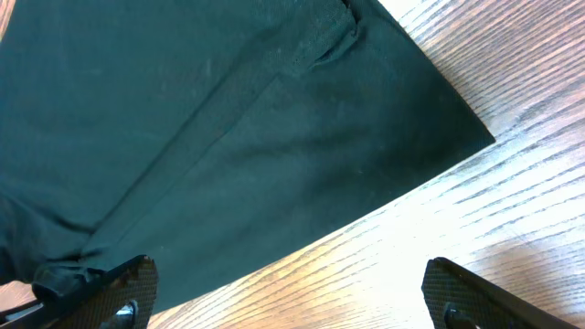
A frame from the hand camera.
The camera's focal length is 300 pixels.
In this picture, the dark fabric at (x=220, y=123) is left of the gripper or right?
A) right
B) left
B
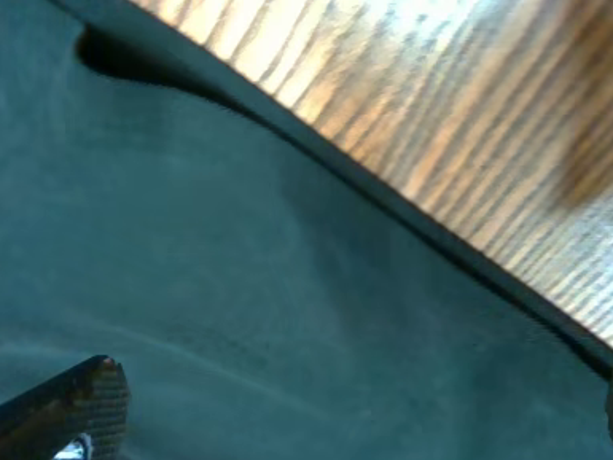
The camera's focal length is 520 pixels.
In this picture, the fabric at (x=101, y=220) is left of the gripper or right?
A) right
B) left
B
